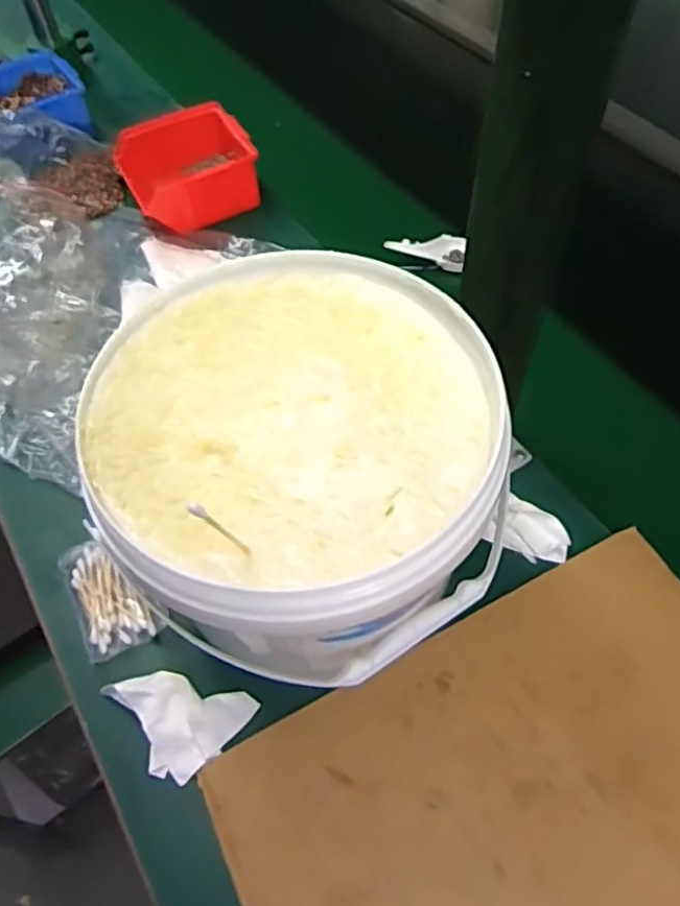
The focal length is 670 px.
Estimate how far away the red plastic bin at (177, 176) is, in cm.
73.9
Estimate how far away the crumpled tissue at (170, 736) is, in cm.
43.8
